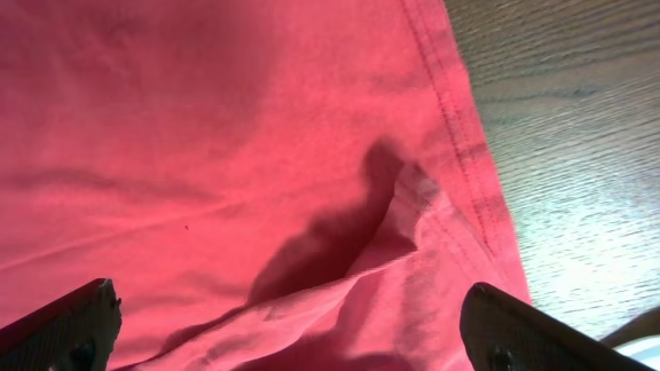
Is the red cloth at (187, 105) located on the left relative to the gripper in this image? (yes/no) Yes.
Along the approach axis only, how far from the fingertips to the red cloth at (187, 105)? 4.9 inches.
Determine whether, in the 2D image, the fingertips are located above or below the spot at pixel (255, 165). Below.
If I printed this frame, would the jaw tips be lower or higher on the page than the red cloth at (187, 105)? Lower.
